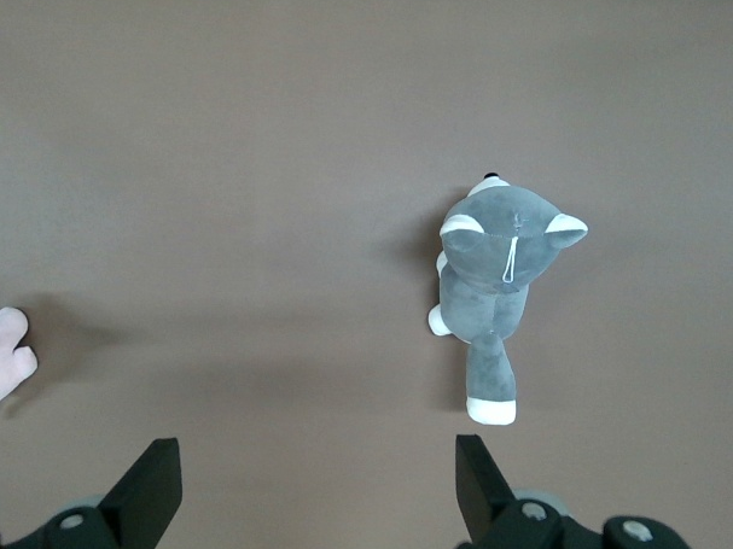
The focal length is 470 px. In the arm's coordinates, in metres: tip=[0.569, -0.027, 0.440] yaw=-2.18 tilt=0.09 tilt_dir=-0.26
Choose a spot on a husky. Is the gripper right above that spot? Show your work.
Husky: pixel (498, 296)
Where the gripper would land: (348, 308)
Error right in the picture ≈ 0.163 m
Error up in the picture ≈ 0.023 m
Picture right, in the arm's axes = (cos(yaw), sin(yaw)) = (cos(-2.18), sin(-2.18)) = (-0.572, -0.820)
Picture up, in the arm's axes = (-sin(yaw), cos(yaw)) = (0.820, -0.572)
Move = error right · picture right + error up · picture up = 0.163 · (-0.572, -0.820) + 0.023 · (0.820, -0.572) = (-0.074, -0.147) m
Goal = tip + move = (0.569, -0.027) + (-0.074, -0.147) = (0.495, -0.174) m
Distance to move = √((-0.074)² + (-0.147)²) = 0.165 m
Lined up (within 0.02 m)? 0.165 ≥ 0.02, so no
